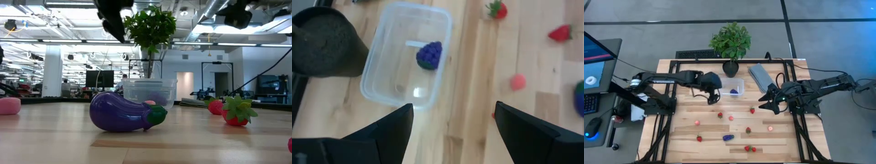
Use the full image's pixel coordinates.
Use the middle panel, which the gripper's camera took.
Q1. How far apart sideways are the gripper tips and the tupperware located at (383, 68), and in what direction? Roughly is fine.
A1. Left: 13 cm.

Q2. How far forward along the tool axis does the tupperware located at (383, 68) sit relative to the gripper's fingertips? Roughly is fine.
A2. 22 cm.

